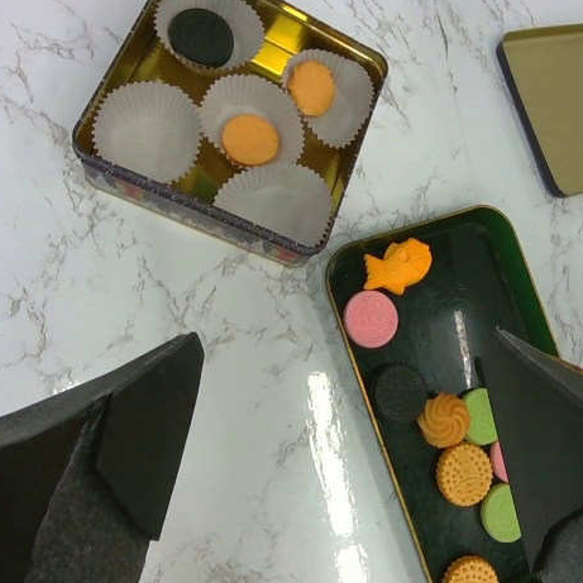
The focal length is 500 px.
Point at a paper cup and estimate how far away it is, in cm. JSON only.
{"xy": [148, 128], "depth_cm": 34.5}
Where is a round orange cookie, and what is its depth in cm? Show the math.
Position in the image: (466, 468)
Edge pixels: (454, 445), (474, 504)
Span in pixels = sqrt((474 - 454)**2 + (504 - 445)**2) = 62 px
Real span ~ 4.8 cm
Depth = focal length * real span / span in pixels = 500 * 4.8 / 62 = 38.7 cm
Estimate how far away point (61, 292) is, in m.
0.324
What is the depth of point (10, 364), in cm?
30.7
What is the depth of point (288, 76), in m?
0.378
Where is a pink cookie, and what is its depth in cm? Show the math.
Position in the image: (369, 316)
Edge pixels: (371, 291), (371, 347)
Span in pixels = 347 - 291 = 56 px
Real span ~ 4.3 cm
Depth = focal length * real span / span in pixels = 500 * 4.3 / 56 = 38.4 cm
